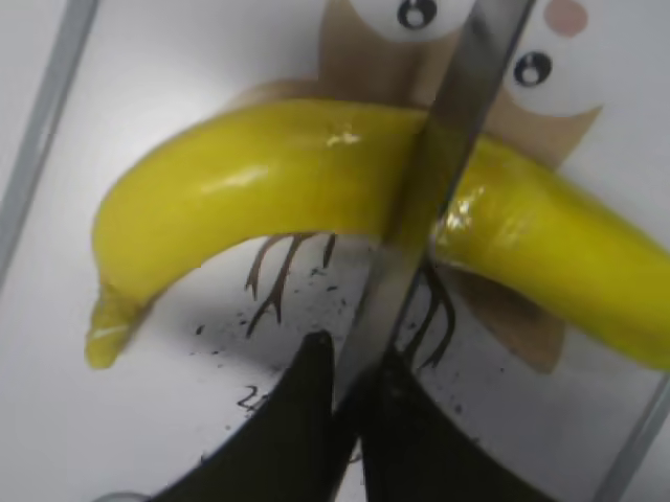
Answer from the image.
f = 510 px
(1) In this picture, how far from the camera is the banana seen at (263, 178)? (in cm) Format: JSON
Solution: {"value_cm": 12.2}
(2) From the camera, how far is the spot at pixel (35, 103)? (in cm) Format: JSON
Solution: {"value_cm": 15.1}
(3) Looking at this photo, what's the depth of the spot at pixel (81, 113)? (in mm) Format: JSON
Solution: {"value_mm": 150}
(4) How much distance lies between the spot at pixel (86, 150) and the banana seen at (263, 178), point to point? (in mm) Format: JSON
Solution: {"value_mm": 64}
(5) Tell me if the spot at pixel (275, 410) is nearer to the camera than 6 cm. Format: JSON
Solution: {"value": false}
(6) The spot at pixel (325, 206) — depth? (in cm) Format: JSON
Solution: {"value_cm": 12.5}
